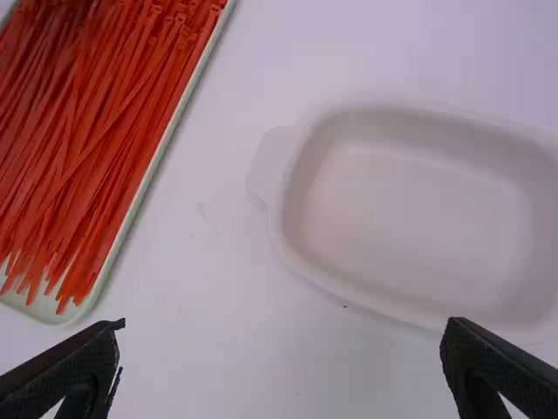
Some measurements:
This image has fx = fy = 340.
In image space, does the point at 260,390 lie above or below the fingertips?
below
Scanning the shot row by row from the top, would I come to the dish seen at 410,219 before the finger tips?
yes
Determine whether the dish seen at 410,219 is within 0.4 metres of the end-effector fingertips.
yes
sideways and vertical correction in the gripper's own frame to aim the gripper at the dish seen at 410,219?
right: 0.096 metres, down: 0.043 metres
